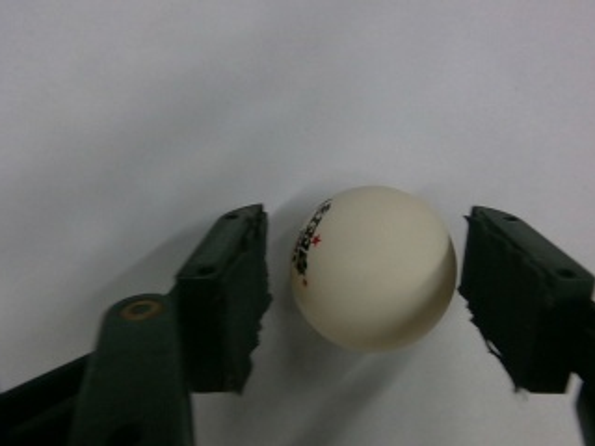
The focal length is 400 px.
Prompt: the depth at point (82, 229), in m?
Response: Maybe 0.113 metres.

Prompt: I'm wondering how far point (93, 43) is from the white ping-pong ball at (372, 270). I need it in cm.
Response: 10.6 centimetres or so.

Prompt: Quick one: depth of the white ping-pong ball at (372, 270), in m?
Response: The white ping-pong ball at (372, 270) sits about 0.086 metres away.

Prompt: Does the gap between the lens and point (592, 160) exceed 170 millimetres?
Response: no

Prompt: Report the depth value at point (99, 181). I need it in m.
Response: Roughly 0.116 metres.

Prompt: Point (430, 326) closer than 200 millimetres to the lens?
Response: yes

